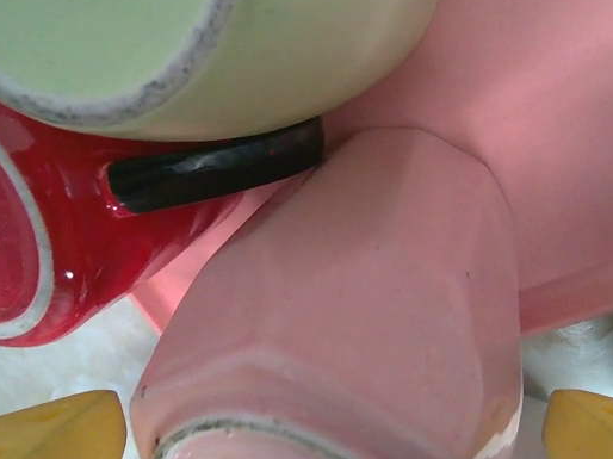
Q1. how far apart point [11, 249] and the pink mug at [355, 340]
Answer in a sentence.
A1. Taking depth into account, point [11, 249] and the pink mug at [355, 340] are 8.5 cm apart.

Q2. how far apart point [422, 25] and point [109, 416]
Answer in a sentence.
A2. Taking depth into account, point [422, 25] and point [109, 416] are 12.4 cm apart.

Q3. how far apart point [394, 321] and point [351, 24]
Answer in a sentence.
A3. Taking depth into account, point [394, 321] and point [351, 24] are 4.8 cm apart.

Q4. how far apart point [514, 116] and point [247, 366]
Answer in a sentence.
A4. Taking depth into account, point [514, 116] and point [247, 366] are 11.7 cm apart.

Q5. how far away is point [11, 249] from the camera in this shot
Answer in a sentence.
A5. Measured from the camera, point [11, 249] is 11.0 cm away.

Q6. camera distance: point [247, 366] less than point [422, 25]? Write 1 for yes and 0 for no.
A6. 1

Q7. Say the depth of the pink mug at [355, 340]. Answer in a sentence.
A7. Along the camera's viewing axis, the pink mug at [355, 340] is 7.0 cm out.

